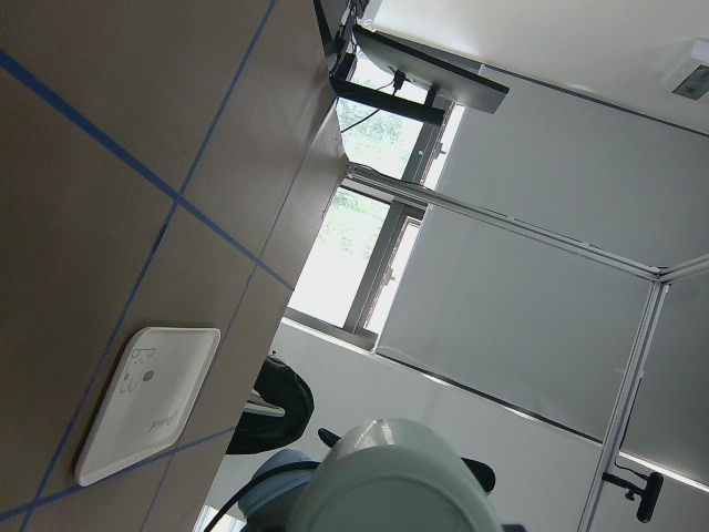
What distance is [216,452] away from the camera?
4.167ft

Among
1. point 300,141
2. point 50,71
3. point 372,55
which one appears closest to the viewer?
point 50,71

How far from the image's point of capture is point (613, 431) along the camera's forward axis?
4.226 ft

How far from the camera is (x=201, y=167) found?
67.5 cm

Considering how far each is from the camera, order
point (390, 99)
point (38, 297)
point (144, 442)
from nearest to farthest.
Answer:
point (38, 297), point (144, 442), point (390, 99)

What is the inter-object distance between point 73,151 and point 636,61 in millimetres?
2621

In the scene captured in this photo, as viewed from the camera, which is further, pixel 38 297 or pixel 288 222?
pixel 288 222

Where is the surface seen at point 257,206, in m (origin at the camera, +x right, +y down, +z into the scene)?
(-0.173, -0.110, 0.916)

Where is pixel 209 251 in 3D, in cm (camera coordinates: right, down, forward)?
(-22.5, -2.7, 80.0)

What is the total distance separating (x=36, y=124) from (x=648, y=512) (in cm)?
141.8

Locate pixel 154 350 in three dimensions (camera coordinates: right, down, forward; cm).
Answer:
(-28.8, 11.9, 74.0)

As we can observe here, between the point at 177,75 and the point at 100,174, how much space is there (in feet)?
0.46

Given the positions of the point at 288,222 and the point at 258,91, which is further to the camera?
the point at 288,222

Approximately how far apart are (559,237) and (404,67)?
0.63 m

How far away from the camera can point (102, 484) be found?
74.5cm

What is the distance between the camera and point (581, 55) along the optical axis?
2.48 m

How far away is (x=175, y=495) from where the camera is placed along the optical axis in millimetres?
1083

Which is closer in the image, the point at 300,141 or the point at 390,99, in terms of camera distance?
the point at 300,141

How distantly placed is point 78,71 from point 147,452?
2.133 ft

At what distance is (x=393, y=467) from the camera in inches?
5.70

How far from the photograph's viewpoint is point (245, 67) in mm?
687

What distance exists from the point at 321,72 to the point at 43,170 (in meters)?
0.65

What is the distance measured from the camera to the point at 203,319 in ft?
2.87
